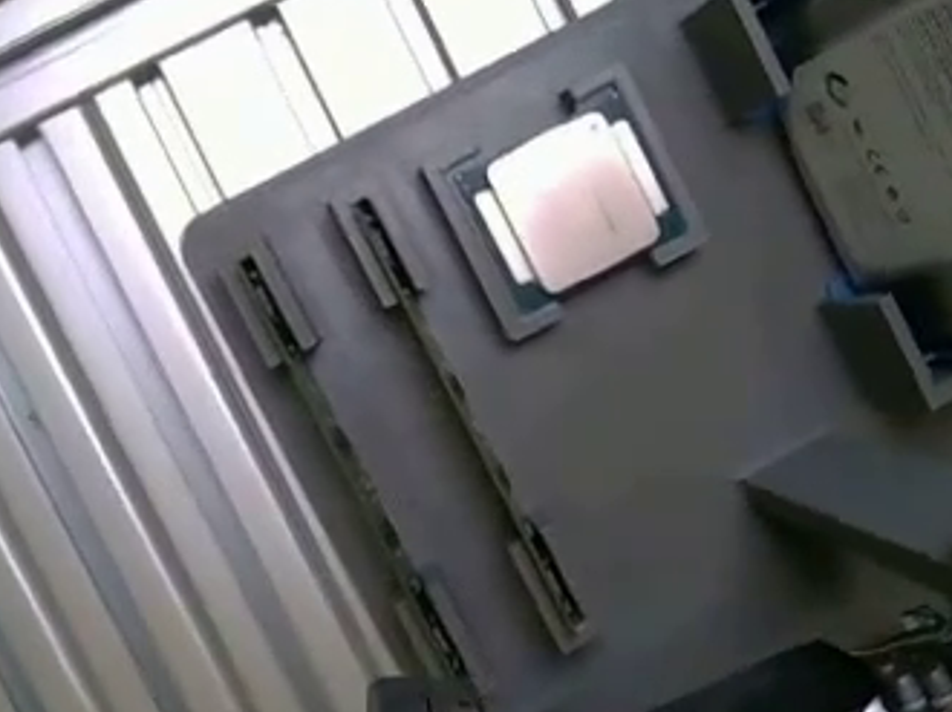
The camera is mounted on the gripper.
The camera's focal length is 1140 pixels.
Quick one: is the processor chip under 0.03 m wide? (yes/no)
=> No
